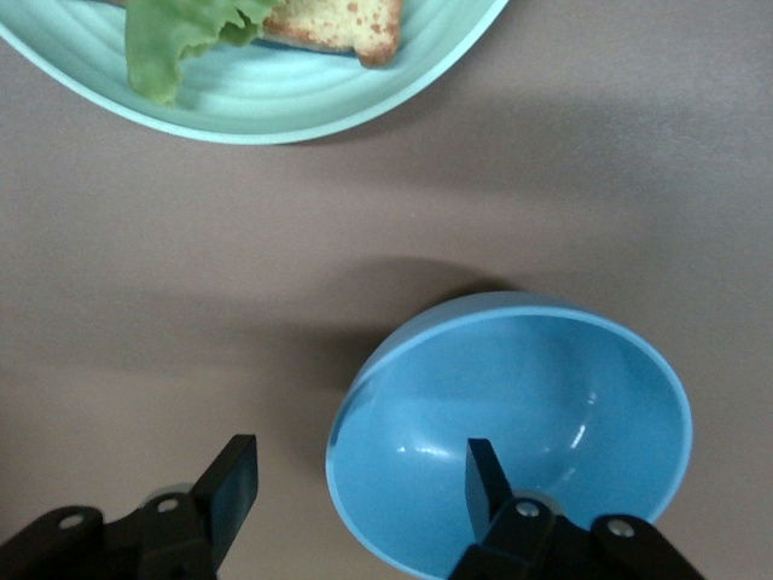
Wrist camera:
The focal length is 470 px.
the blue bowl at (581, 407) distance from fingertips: 11.3 cm
